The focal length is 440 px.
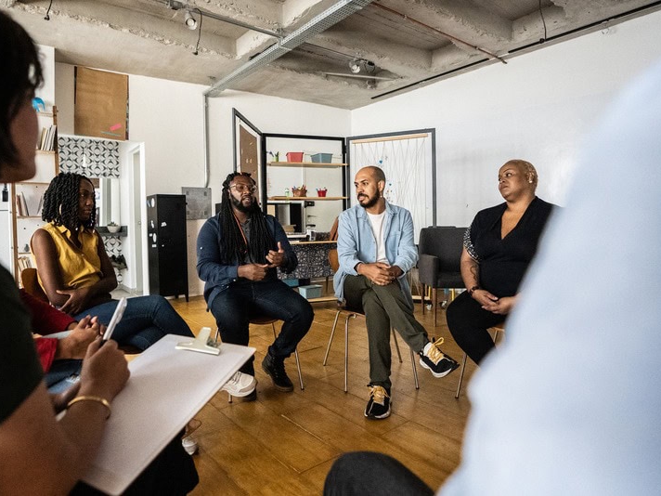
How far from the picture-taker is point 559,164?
506 cm

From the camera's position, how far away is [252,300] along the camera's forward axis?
263cm

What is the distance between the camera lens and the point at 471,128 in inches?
231

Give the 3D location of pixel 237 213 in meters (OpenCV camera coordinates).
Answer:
(-0.64, -0.24, 2.94)

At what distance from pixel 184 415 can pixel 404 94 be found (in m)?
6.52

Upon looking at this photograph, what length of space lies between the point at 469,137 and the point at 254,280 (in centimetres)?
427

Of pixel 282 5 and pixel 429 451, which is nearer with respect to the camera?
pixel 429 451

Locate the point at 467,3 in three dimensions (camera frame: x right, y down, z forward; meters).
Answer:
(1.35, -2.44, 4.54)

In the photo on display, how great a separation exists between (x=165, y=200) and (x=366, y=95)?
3.41 meters

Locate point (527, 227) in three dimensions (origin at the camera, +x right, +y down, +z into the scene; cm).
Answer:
(104, -11, 247)

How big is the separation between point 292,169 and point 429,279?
315cm

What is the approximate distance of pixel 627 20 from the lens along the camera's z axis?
456 cm

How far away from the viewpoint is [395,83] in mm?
6272

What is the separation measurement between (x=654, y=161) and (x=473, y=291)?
2.36 metres

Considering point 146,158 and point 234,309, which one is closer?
point 234,309

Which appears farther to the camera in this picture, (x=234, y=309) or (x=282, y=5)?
(x=282, y=5)

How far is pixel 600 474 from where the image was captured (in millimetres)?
276

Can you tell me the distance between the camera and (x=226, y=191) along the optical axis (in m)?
2.95

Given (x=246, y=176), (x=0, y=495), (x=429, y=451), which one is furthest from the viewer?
(x=246, y=176)

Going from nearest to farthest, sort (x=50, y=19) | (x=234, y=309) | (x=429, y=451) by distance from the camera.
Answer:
(x=429, y=451), (x=234, y=309), (x=50, y=19)

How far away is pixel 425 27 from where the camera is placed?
474 cm

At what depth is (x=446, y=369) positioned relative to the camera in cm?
251

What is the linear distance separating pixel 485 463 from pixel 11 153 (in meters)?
0.67
